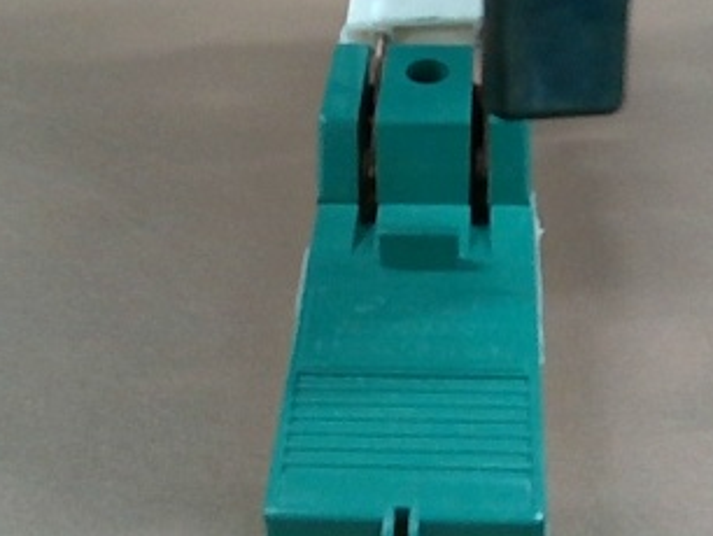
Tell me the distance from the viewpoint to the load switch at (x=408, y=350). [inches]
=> 6.1
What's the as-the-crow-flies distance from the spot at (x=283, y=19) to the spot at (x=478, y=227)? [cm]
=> 14.4
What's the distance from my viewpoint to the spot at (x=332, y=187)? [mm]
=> 179
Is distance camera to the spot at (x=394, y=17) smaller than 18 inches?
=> yes
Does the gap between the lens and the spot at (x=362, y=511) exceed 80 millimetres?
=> yes
